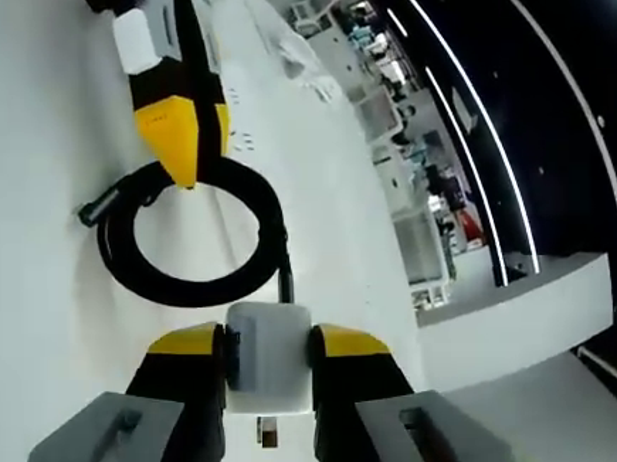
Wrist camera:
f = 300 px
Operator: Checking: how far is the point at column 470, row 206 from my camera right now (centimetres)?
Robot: about 480.6 centimetres
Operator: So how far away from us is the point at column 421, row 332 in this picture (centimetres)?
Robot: about 261.0 centimetres
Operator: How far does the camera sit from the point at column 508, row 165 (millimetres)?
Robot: about 3849 millimetres
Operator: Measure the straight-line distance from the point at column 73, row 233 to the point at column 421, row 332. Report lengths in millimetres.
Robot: about 2935 millimetres
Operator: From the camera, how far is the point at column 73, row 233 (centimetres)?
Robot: about 11.4 centimetres
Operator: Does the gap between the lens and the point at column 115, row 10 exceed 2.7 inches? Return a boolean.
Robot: true
